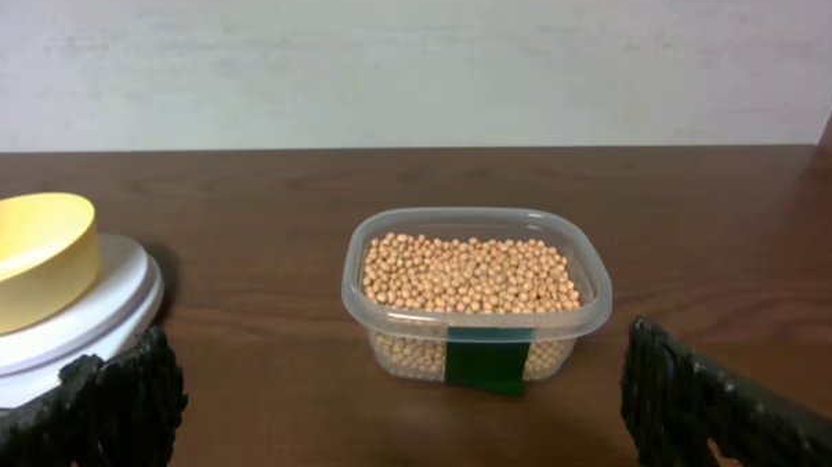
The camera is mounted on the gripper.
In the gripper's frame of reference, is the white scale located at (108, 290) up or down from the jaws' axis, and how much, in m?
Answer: down by 0.108m
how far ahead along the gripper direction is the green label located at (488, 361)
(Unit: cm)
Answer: about 13.5cm
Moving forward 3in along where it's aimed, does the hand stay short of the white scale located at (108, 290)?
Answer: yes
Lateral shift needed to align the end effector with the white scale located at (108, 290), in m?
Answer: left by 0.202m
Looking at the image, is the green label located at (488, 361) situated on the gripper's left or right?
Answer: right
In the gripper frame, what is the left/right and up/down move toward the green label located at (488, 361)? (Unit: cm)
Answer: right by 5.6cm / down by 11.8cm
